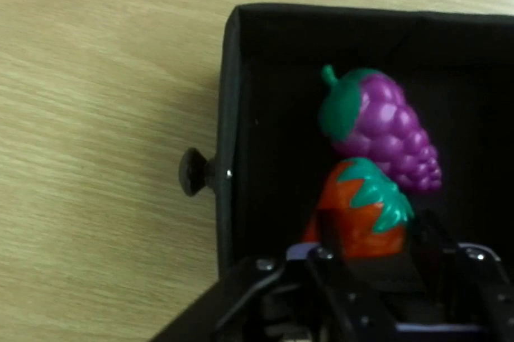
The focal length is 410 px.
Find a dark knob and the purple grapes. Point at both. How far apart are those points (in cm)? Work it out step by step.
Dark knob: at (193, 171), depth ≈ 19.7 cm
Purple grapes: at (388, 123), depth ≈ 18.4 cm
Gap in the image plane ≈ 9.3 cm
Depth gap = 19.7 − 18.4 = 1.3 cm
Total distance = √(gap in the image plane² + depth gap²) = √(9.3² + 1.3²) = 9.4 cm
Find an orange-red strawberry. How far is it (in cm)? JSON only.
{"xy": [363, 213], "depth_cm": 16.4}
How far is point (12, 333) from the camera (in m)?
0.22
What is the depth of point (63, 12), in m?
0.23
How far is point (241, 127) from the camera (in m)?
0.23
